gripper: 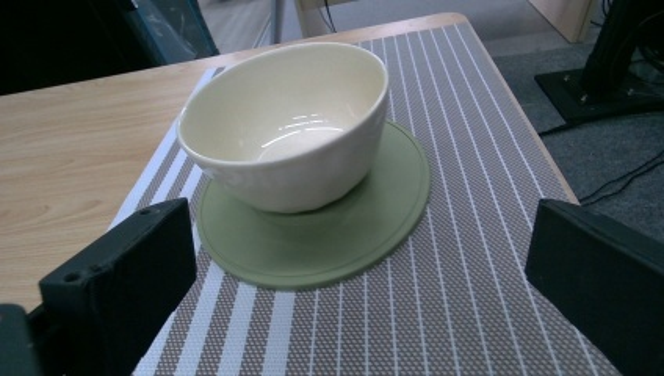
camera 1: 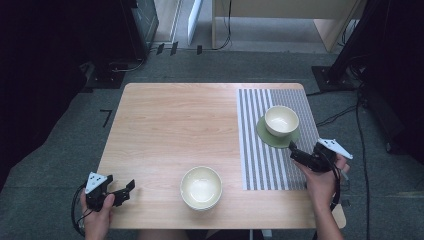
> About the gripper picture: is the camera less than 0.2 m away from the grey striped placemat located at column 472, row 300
Yes.
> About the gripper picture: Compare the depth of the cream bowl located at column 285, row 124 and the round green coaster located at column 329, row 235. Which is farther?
The cream bowl.
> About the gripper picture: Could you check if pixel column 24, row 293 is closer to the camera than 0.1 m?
No.
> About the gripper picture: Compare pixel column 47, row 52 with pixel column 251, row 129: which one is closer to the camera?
Pixel column 251, row 129.
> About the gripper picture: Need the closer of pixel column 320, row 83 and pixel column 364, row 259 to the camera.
Pixel column 364, row 259.
